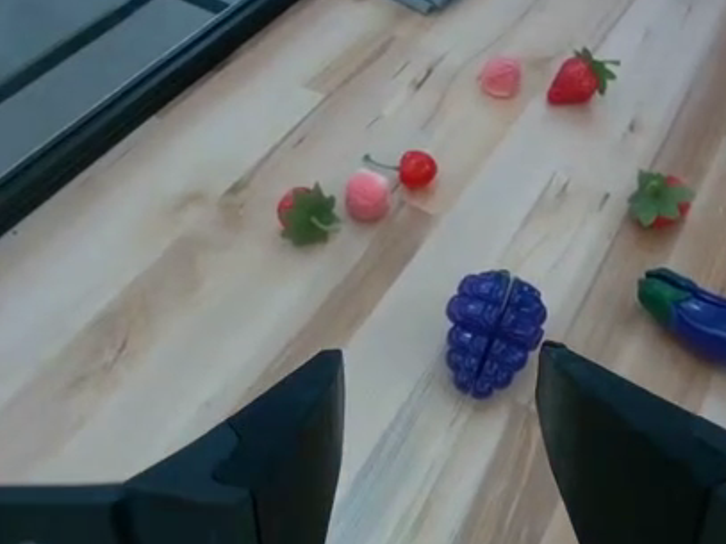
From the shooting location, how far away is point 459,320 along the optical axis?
11.29 inches

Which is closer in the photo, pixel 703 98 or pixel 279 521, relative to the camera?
pixel 279 521

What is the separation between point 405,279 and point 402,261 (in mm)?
13

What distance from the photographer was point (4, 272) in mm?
353

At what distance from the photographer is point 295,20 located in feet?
1.607

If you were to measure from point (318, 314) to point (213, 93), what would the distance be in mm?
213

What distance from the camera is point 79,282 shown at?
347 mm

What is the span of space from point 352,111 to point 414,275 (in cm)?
15.0

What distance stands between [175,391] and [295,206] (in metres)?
0.121

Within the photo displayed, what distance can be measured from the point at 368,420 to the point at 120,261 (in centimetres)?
18.1

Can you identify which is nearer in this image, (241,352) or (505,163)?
(241,352)

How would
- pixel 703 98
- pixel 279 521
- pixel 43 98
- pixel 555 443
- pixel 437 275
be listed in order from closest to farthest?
pixel 279 521 → pixel 555 443 → pixel 437 275 → pixel 703 98 → pixel 43 98

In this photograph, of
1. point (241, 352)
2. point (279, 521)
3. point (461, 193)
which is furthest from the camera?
point (461, 193)

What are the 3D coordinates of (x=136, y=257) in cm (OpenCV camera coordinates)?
(-13.8, -0.9, 35.6)

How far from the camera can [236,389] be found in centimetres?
30.7

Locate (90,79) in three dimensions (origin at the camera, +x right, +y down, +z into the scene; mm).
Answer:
(-834, -589, 1788)

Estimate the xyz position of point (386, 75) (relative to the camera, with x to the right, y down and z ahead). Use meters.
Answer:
(0.018, -0.152, 0.446)

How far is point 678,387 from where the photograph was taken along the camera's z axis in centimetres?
29.7

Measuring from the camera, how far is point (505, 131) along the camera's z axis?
408 mm

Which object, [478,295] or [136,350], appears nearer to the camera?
[478,295]

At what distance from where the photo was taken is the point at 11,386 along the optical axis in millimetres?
312

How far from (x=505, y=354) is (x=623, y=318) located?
9.1 centimetres

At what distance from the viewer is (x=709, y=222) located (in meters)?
0.358
